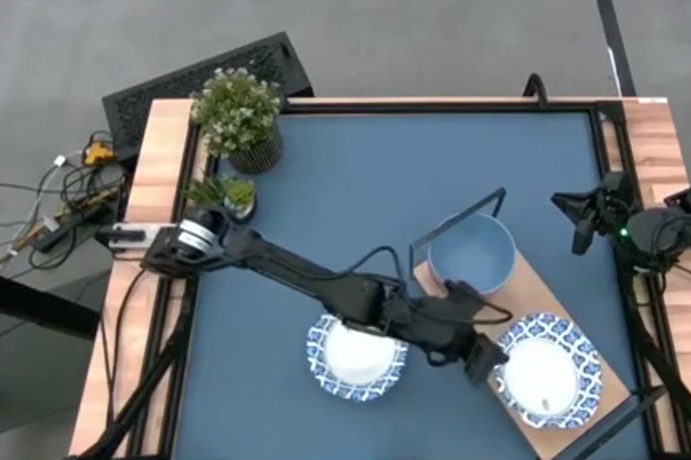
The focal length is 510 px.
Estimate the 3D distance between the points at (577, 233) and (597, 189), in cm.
11.2
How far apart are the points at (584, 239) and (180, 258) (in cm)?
58.9
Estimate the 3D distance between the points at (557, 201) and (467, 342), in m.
0.298
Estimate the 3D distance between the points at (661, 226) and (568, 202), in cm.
17.5
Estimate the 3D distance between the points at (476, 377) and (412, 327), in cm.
11.6
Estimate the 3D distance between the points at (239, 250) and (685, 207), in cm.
65.3
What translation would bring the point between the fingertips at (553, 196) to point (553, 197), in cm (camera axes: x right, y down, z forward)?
-0.4, 0.2, -1.3
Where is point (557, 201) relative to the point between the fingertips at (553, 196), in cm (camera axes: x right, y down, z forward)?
0.1, 0.8, -1.6
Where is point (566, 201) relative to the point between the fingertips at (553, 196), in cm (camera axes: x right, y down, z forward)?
1.3, 0.7, -3.0
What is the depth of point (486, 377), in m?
0.685
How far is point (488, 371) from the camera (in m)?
0.684
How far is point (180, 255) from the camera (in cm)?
68.3
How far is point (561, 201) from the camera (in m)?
0.881
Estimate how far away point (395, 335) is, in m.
0.719
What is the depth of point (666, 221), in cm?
71.9
